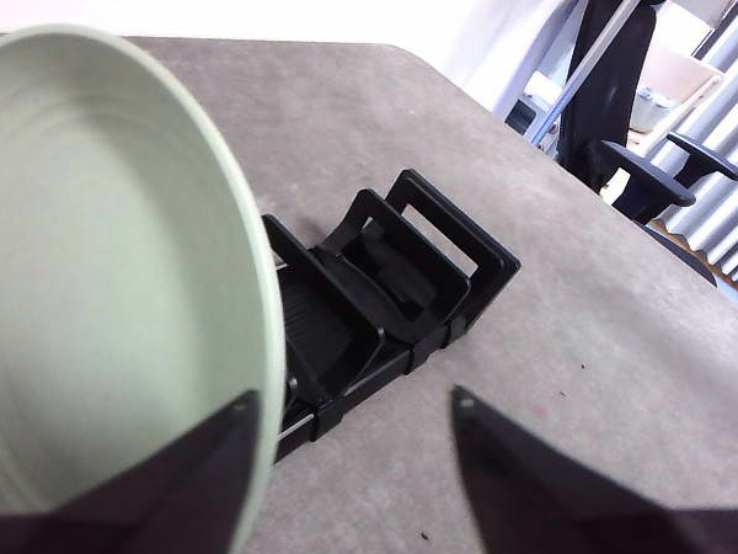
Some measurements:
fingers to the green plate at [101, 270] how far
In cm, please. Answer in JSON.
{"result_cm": 11.9}
